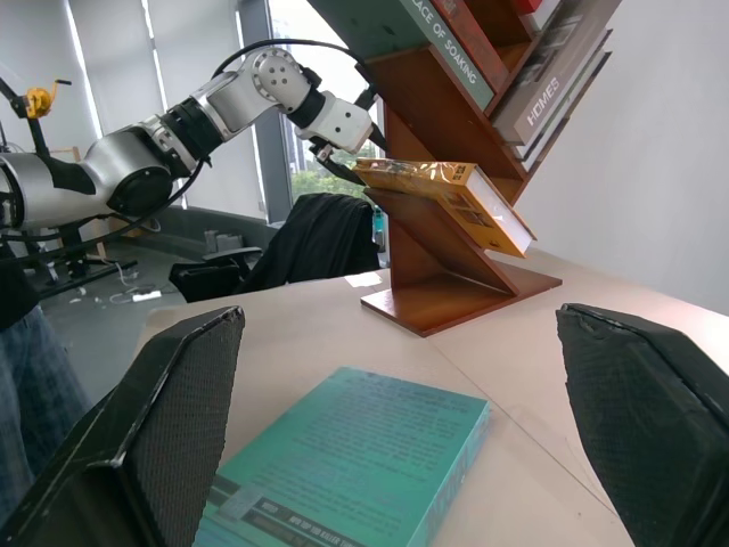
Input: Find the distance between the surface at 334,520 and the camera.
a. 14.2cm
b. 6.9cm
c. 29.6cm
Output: c. 29.6cm
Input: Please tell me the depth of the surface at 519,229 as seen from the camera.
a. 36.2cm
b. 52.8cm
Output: b. 52.8cm
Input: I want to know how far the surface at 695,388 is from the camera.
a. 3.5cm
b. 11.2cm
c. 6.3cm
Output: c. 6.3cm
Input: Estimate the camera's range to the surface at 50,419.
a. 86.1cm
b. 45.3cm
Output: a. 86.1cm
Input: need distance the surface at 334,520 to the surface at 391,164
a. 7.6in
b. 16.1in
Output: b. 16.1in
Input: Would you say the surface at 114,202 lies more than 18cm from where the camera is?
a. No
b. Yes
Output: b. Yes
